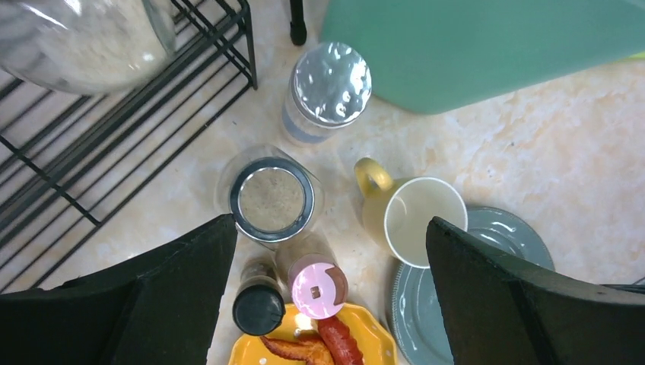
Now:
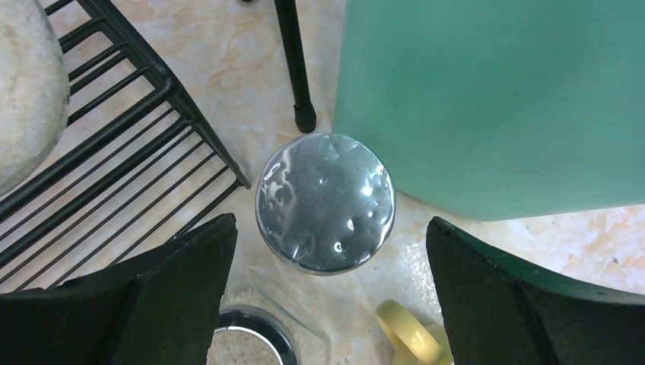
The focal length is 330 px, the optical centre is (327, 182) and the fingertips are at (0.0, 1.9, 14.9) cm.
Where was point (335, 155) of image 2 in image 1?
[338, 56]
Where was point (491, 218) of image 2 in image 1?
[433, 112]
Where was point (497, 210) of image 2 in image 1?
[437, 104]
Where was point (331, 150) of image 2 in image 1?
[335, 52]
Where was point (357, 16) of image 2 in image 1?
out of view
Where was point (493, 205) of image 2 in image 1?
[432, 100]
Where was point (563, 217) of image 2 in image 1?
[483, 113]
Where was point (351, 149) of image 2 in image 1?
[347, 52]
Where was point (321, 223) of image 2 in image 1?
[331, 95]
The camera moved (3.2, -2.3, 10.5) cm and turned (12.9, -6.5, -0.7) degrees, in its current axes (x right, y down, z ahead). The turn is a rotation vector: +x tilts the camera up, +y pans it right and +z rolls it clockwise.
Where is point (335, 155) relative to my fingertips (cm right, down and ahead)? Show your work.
In image 1: (338, 56)
Lens distortion: small
Without the rotation = (338, 56) rotated by (-12.9, 6.5, 0.7) degrees = (375, 135)
Disparity in x = 375 - 335 = 40 px
Pixels from centre = 375 - 327 = 48 px
Depth = (focal length * move right - pixels from centre * move ahead) / disparity = (330 * 3.2 - 48 * 10.5) / 40 = (1056 - 504) / 40 = 552 / 40 = 13.8 cm
Right of the camera = (x - centre x) * depth / focal length = (335 - 327) * 13.8 / 330 = 0.3 cm
Down from the camera = (y - centre y) * depth / focal length = (155 - 182) * 13.8 / 330 = -1.1 cm
Offset = (right, down, depth) - fingertips = (0.3, -1.1, 13.8) - (0.0, 1.9, 14.9) = (0.3, -3.0, -1.1) cm
Between the fingers? no
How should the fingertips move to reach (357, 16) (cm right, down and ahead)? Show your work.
In image 1: out of view, so can't triangulate
Depth by eye: about 13.7 cm
Right of the camera = (x - centre x) * depth / focal length = (357 - 327) * 13.7 / 330 = 1.2 cm
Down from the camera = (y - centre y) * depth / focal length = (16 - 182) * 13.7 / 330 = -6.9 cm
Offset = (right, down, depth) - fingertips = (1.2, -6.9, 13.7) - (0.0, 1.9, 14.9) = (1.2, -8.8, -1.2) cm
Between the fingers? no
